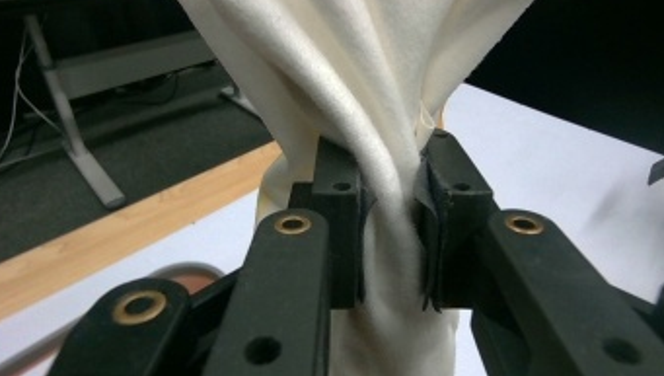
Depth of the point at (37, 129) from the viewer? about 71.8 in
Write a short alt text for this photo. A black robot gripper pinches a piece of cream fabric above a white tabletop.
Find the distance between the cloth at pixel (368, 88) and the point at (612, 143). about 29.0 in
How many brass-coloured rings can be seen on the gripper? Three
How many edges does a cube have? Twelve
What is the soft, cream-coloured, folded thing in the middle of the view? A piece of cloth
